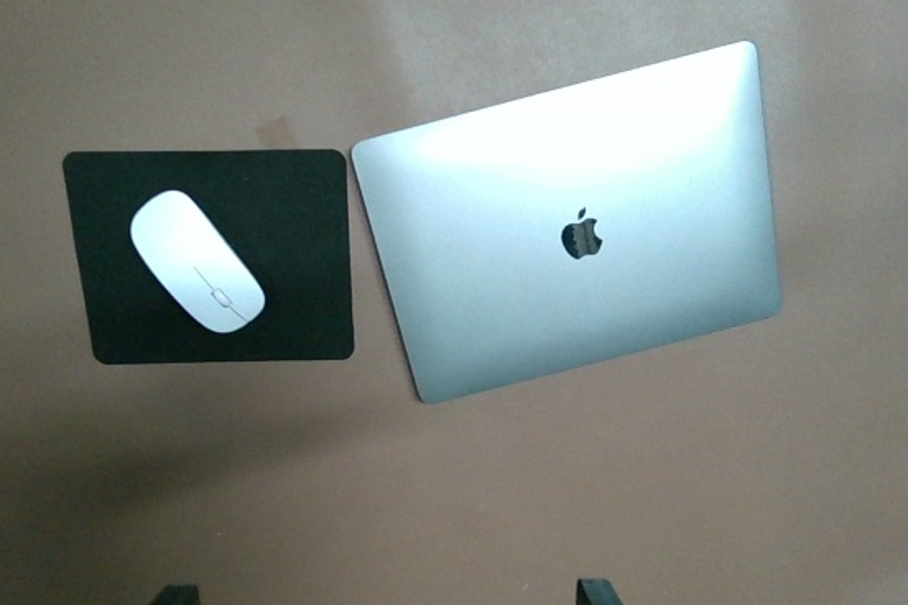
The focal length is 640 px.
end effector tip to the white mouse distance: 38 centimeters.
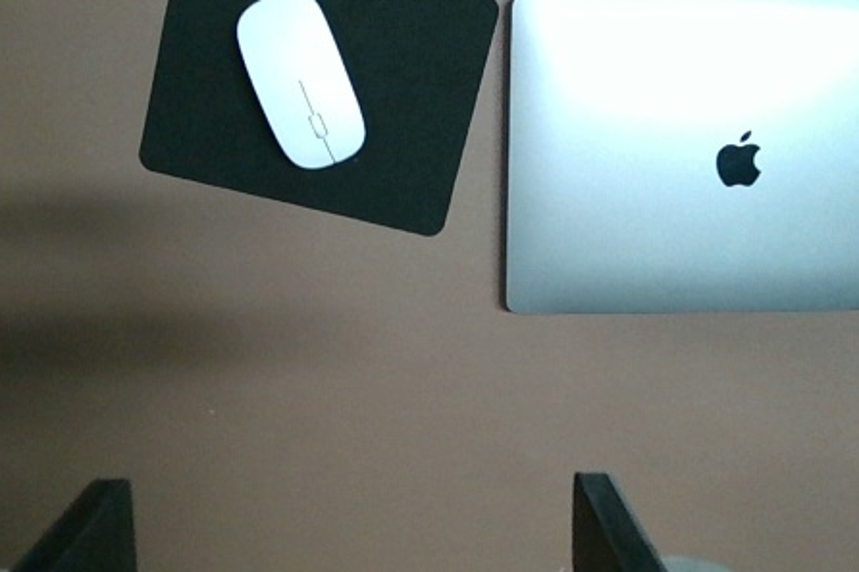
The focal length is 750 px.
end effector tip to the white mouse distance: 34 centimeters.
